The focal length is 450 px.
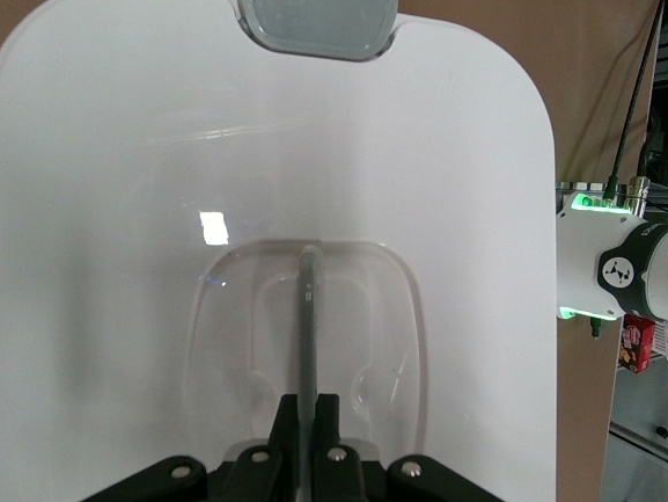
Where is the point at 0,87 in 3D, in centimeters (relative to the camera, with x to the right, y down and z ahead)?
(-11.2, -5.5, 15.0)

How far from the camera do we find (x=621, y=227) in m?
0.549

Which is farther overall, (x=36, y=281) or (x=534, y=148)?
(x=534, y=148)

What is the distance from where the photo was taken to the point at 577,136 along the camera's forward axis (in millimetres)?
638

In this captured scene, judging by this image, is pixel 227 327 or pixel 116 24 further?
pixel 227 327

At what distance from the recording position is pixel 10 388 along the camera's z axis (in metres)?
0.153

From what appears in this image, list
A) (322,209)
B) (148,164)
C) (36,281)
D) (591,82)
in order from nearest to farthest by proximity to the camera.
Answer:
(36,281) < (148,164) < (322,209) < (591,82)

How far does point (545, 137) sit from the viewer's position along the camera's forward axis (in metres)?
0.200

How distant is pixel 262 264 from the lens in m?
0.202

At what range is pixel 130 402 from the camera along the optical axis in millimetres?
181

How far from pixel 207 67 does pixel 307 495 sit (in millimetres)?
158

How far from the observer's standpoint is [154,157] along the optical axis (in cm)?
18.3

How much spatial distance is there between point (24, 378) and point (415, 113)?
18.6 centimetres

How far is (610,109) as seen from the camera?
663mm

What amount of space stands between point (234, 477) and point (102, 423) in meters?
0.096

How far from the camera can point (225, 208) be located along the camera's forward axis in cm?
19.6

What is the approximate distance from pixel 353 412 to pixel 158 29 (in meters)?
0.180

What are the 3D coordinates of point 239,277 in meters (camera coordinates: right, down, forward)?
(-0.042, 0.012, 0.200)

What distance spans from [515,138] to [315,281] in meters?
0.112

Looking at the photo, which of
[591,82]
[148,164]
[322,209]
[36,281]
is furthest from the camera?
[591,82]

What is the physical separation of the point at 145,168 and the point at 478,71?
5.86 inches

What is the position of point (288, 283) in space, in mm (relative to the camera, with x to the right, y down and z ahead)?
(-20, 15, 203)

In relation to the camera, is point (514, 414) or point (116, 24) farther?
point (514, 414)
